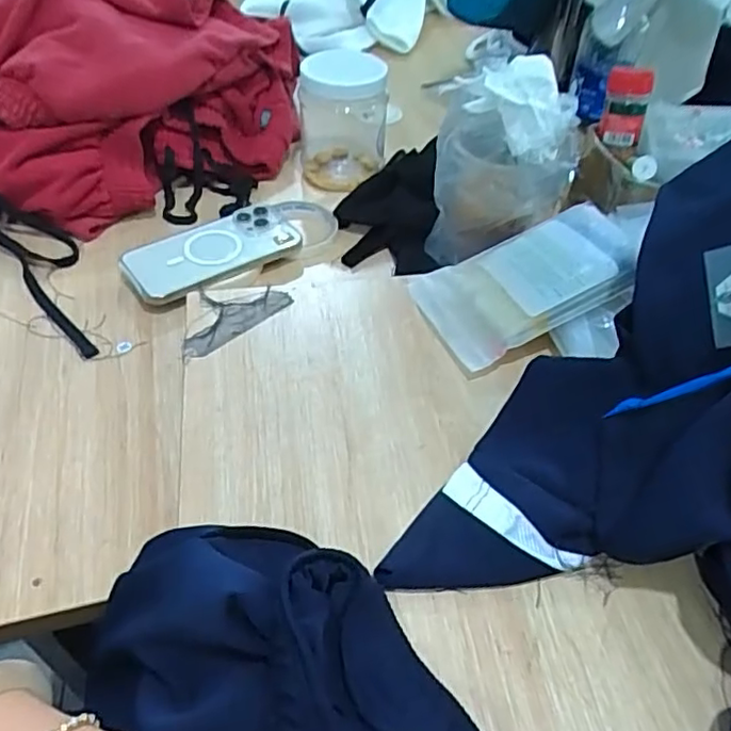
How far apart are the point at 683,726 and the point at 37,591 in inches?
15.01

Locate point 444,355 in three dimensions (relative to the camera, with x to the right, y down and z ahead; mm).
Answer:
(61, -8, 496)

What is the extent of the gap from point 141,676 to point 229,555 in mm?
73

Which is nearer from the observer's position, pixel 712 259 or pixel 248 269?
pixel 712 259

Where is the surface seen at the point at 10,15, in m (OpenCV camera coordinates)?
(-0.357, -0.352, 0.650)

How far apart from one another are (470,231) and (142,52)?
1.262 feet

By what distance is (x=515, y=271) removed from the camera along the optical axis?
0.51 meters

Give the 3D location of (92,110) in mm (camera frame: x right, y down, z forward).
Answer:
(-266, -248, 628)

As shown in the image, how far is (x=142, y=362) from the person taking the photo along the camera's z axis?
1.776 feet

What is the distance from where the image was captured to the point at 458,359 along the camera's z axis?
48.9cm

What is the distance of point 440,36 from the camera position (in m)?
1.06

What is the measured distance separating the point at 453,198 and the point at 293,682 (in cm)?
41.5

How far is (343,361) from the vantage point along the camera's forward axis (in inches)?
19.53

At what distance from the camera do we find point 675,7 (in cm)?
69.9

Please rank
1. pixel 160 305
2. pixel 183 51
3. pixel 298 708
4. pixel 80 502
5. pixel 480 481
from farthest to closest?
1. pixel 183 51
2. pixel 160 305
3. pixel 80 502
4. pixel 480 481
5. pixel 298 708

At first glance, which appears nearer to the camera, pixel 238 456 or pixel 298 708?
pixel 298 708

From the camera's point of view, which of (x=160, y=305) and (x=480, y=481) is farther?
(x=160, y=305)

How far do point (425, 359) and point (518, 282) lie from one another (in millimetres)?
93

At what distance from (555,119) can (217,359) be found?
1.018 ft

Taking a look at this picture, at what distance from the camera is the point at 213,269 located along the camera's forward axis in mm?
602

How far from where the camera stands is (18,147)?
0.61 m

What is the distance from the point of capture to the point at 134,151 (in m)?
0.67

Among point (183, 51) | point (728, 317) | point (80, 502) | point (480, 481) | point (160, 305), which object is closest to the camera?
point (728, 317)
